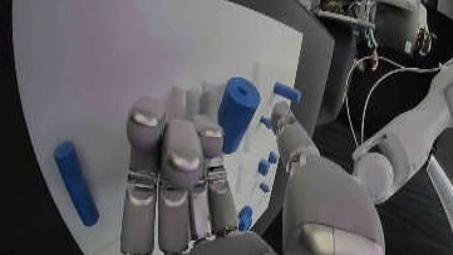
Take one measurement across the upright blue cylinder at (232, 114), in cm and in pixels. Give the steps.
True size: about 3.2 cm
Opposite edges: (220, 108), (250, 123)
Size in the image = sqrt((250 - 220)^2 + (123 - 108)^2) = 34 px
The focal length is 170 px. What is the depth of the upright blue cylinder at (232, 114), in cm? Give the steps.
Depth = focal length * true size / size in the image = 170 * 3.2 / 34 = 16.0 cm
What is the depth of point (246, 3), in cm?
16.8
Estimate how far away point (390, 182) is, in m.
0.244
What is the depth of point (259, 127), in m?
0.266
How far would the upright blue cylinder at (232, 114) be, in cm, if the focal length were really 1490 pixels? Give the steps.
Depth = focal length * true size / size in the image = 1490 * 3.2 / 34 = 140.2 cm
